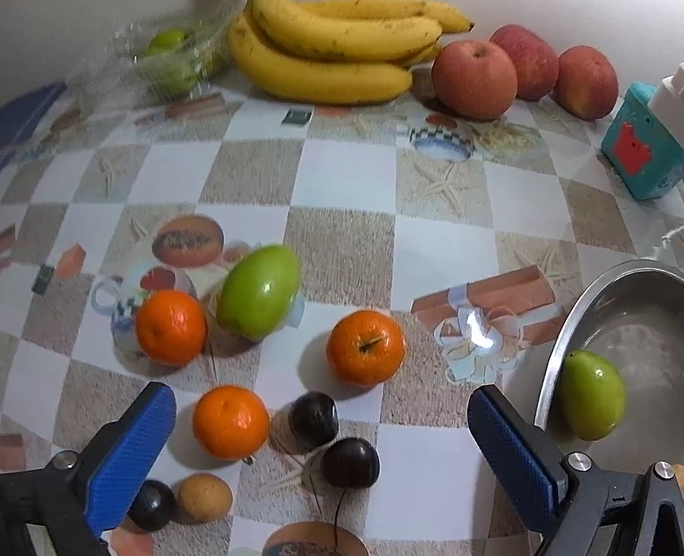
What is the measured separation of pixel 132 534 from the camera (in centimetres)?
13.3

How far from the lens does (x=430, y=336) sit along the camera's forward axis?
187 millimetres

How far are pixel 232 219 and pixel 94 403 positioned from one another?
150mm

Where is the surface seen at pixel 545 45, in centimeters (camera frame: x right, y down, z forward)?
(20.4, -22.6, 24.6)

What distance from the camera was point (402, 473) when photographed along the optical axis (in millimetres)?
156

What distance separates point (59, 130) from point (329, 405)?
0.424 metres

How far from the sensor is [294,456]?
16.1cm

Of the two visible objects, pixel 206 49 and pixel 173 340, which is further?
pixel 206 49

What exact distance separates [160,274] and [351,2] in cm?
27.7

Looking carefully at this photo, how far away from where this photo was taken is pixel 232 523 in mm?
143

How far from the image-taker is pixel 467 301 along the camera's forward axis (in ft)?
0.639

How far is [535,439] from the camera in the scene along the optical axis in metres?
0.075

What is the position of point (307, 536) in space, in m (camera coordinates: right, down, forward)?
(-0.015, 0.129, 0.141)

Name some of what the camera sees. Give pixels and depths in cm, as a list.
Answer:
- checked tabletop (342, 199): 22.3 cm

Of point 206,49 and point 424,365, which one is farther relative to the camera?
point 206,49

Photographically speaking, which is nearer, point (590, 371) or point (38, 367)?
point (590, 371)

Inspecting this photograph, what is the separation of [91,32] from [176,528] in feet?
1.874

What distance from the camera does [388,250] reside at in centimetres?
20.8
